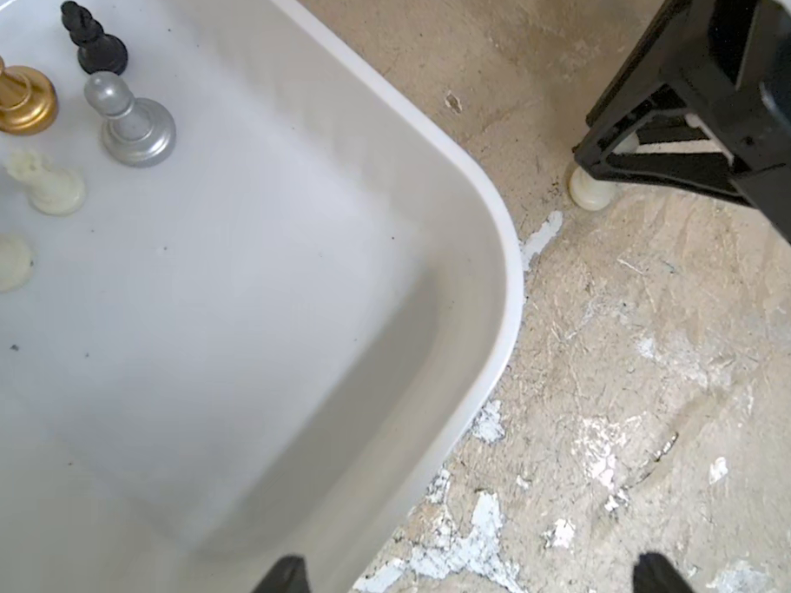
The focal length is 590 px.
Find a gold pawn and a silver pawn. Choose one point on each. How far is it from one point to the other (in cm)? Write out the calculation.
Gold pawn: pixel (12, 88), depth ≈ 21.0 cm
Silver pawn: pixel (140, 132), depth ≈ 21.7 cm
Offset in the image plane ≈ 4.4 cm
Depth offset = 21.7 - 21.0 = 0.7 cm
Distance = √(offset in the image plane² + depth offset²) = √(4.4² + 0.7²) = 4.5 cm
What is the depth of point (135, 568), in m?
0.182
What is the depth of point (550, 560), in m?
0.220
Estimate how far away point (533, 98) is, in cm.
26.6
